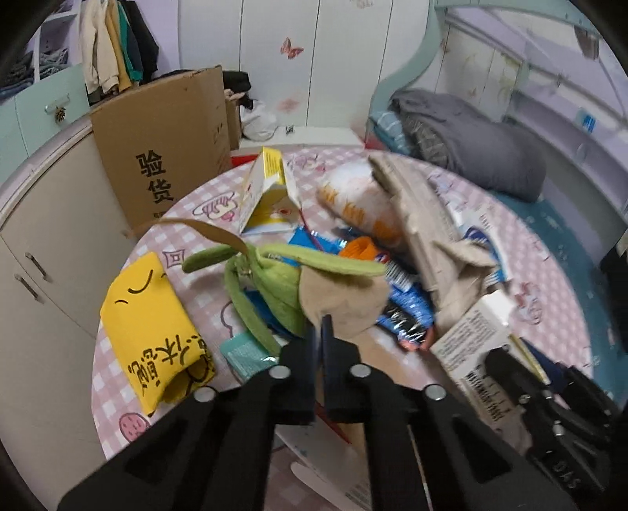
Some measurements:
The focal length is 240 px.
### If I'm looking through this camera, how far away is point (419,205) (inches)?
6.0 in.

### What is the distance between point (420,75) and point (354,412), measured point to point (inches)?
65.1 in.

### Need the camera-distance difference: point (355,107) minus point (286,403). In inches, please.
45.8 in.

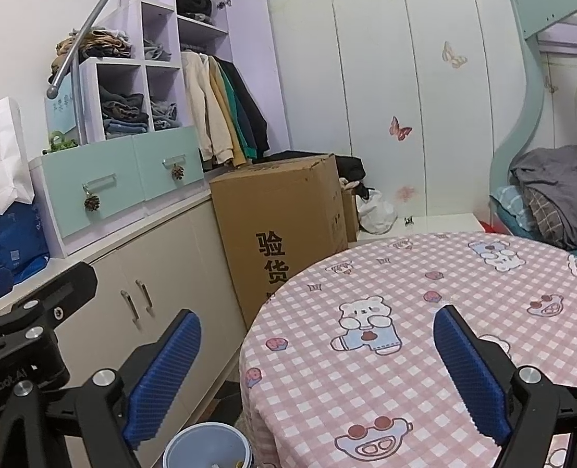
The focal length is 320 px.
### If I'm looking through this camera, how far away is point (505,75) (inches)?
49.4 in.

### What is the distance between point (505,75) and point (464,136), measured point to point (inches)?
17.1 in.

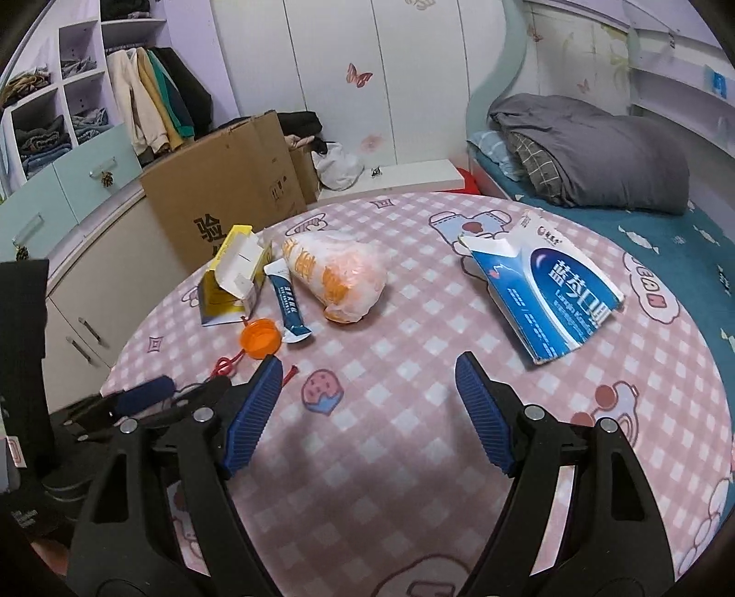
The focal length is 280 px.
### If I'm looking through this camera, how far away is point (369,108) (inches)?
46.1 in.

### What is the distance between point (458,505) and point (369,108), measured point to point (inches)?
56.1 in.

